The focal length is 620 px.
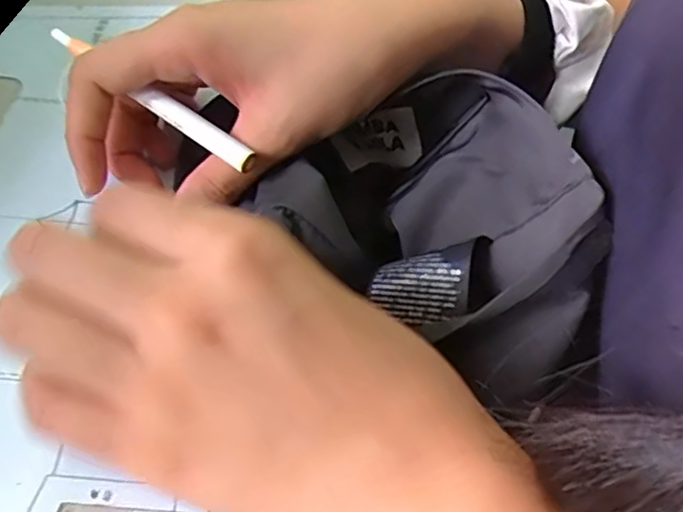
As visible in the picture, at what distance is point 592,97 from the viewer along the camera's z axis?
22.3 cm

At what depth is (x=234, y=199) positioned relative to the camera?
0.819 feet

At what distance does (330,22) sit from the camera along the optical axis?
0.736ft

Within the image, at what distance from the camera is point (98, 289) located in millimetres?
154

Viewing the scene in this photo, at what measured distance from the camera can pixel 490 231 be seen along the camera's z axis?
0.220 meters

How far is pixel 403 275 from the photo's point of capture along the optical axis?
8.45 inches

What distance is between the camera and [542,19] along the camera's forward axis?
0.278 meters

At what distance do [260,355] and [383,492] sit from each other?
0.044 m

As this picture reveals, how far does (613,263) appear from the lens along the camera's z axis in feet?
0.625

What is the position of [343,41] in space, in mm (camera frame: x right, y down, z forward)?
(1, -78, 226)

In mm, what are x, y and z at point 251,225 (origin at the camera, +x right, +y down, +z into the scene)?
(-23, -8, 158)

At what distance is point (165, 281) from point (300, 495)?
0.061 m

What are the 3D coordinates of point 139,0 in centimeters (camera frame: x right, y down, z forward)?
(-11.0, -13.9, 33.9)

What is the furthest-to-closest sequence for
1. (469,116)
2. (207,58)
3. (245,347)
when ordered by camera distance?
1. (469,116)
2. (207,58)
3. (245,347)

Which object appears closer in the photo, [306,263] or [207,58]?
[306,263]

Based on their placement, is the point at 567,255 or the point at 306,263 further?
the point at 567,255

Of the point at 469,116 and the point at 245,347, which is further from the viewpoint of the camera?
the point at 469,116

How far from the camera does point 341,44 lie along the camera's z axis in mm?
226

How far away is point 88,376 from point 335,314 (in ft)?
0.206

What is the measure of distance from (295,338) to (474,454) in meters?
0.053

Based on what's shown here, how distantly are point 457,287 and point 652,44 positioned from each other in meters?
0.094

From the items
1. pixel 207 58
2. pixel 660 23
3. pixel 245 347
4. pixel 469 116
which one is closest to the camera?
pixel 245 347

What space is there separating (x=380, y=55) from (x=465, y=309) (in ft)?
0.329
